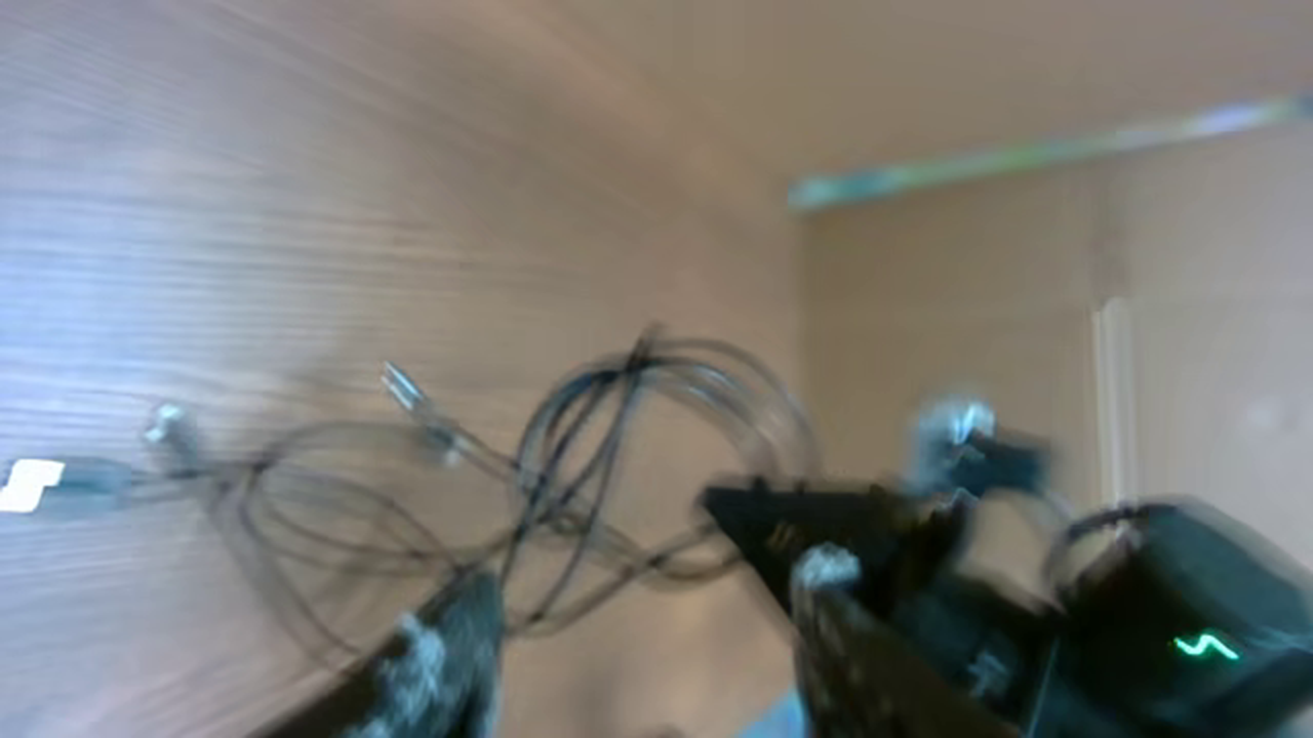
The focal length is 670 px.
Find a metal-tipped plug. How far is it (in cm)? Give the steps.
Position in the image: (444, 433)
Edges: (388, 364), (458, 455)
Size in pixels = √((458 − 388)² + (455 − 364)²) = 115 px
Real size ≈ 8.9 cm
Distance = focal length × real size / size in pixels = 670 × 8.9 / 115 = 51.9 cm
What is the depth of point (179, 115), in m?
0.369
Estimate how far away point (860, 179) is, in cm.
105.7
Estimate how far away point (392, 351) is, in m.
0.476
